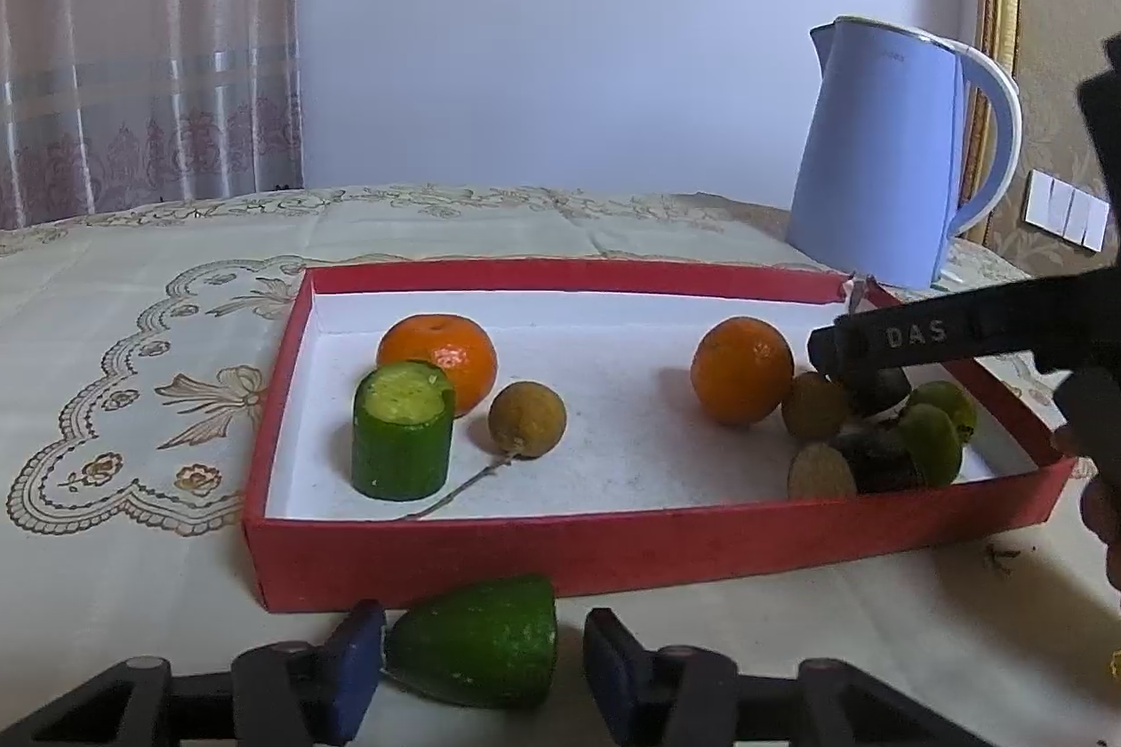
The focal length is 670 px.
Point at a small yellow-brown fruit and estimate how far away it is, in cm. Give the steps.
Location: (529, 413)
Opposite edges: (488, 420), (566, 420)
Span in the image = 566 - 488 = 78 px
Physical span ≈ 2.7 cm
Distance from the camera = focal length * physical span / span in the image = 670 * 2.7 / 78 = 23.2 cm
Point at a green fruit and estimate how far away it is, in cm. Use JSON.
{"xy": [479, 645], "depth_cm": 14.0}
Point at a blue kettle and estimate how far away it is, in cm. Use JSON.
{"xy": [879, 175], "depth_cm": 44.3}
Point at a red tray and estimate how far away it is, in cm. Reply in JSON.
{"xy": [326, 553], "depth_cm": 15.9}
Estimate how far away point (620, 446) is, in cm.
24.4
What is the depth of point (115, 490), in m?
0.210
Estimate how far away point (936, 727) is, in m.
0.067
